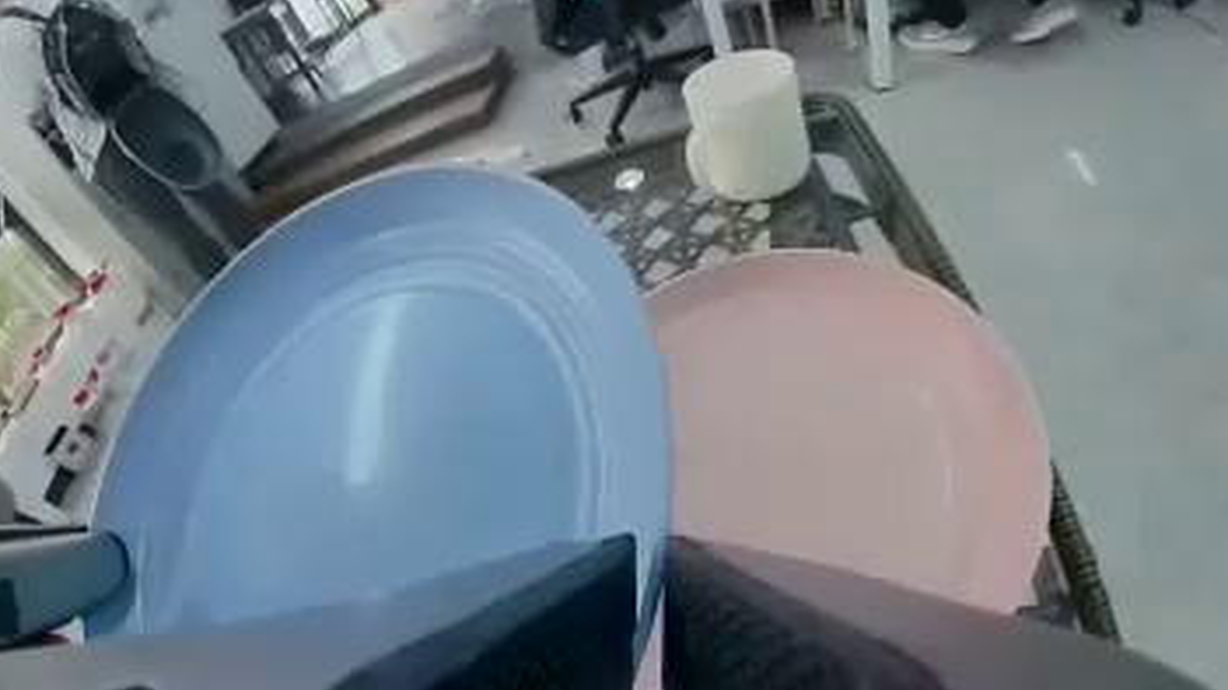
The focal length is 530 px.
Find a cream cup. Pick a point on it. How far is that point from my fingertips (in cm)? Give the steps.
Where the fingertips would meet: at (625, 536), depth ≈ 10.7 cm
Cream cup: at (743, 120), depth ≈ 35.0 cm
Forward = object depth - fingertip depth = 35.0 - 10.7 = 24.3 cm
Right of the fingertips ≈ 6.5 cm
Down from the fingertips ≈ -16.8 cm
Total distance = √(forward² + right² + down²) = √(24.3² + 6.5² + (-16.8)²) = 30.2 cm
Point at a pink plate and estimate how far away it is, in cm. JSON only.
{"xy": [869, 422], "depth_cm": 25.3}
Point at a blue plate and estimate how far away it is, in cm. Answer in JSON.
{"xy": [379, 383], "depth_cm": 15.3}
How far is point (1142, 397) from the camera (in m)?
0.75
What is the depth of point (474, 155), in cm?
219.8
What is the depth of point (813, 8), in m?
2.17
